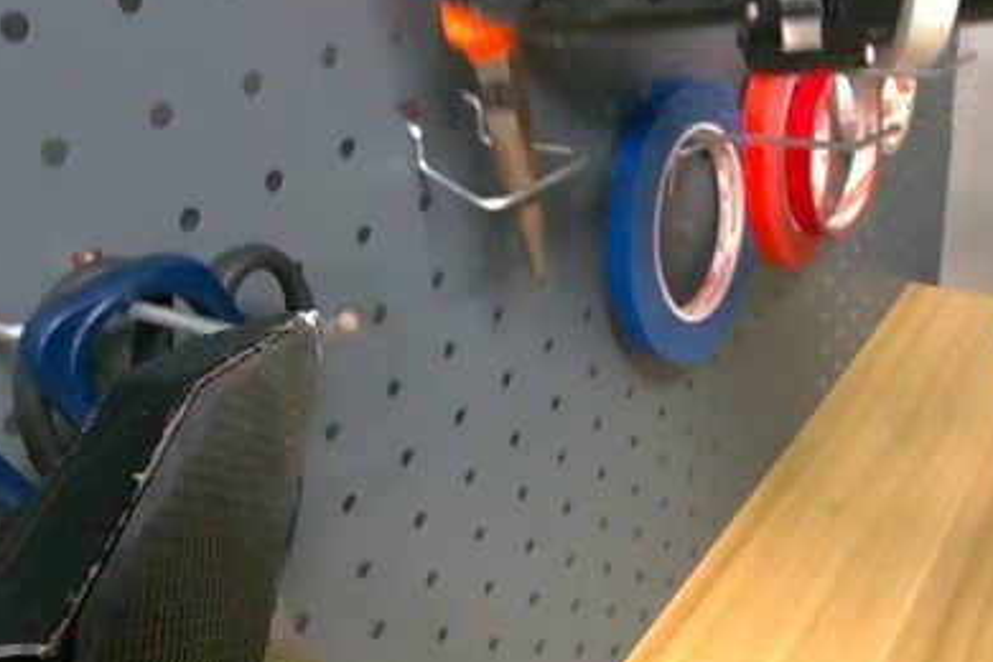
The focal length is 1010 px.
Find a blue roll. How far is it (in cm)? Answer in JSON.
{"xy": [681, 329], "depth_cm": 39.6}
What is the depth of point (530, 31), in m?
0.25
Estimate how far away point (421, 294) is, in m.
0.28
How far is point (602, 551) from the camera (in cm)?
40.5
